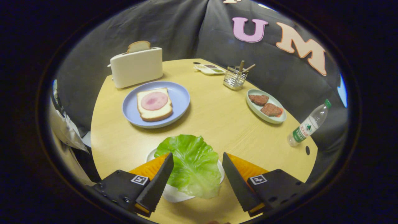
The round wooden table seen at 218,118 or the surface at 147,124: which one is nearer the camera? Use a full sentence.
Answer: Of the round wooden table seen at 218,118 and the surface at 147,124, the one in front from the camera's view is the surface at 147,124.
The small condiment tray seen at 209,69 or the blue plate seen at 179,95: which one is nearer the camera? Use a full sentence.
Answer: Of the small condiment tray seen at 209,69 and the blue plate seen at 179,95, the one in front from the camera's view is the blue plate.
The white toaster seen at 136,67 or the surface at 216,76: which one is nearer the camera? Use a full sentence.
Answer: Of the white toaster seen at 136,67 and the surface at 216,76, the one in front from the camera's view is the white toaster seen at 136,67.
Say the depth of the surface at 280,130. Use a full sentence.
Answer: The distance between the lens and the surface at 280,130 is 30.1cm.
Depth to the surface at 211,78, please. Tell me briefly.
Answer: From the lens, the surface at 211,78 is about 49.8cm away.
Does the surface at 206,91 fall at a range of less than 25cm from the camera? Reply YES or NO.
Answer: NO
